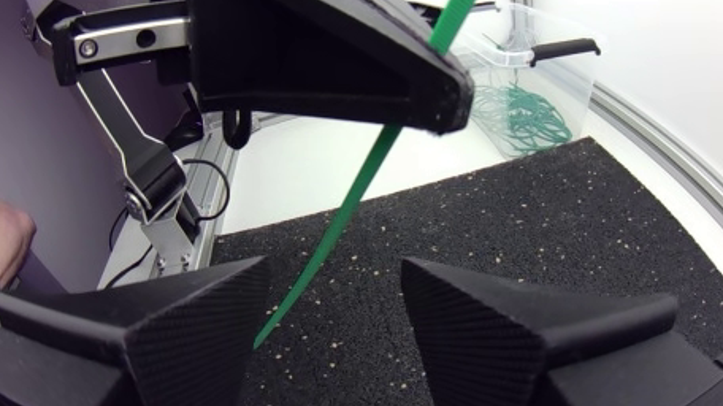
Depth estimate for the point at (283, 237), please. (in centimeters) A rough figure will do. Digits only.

46

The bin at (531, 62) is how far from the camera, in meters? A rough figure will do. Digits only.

0.37

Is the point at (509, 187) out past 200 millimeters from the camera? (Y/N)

Y

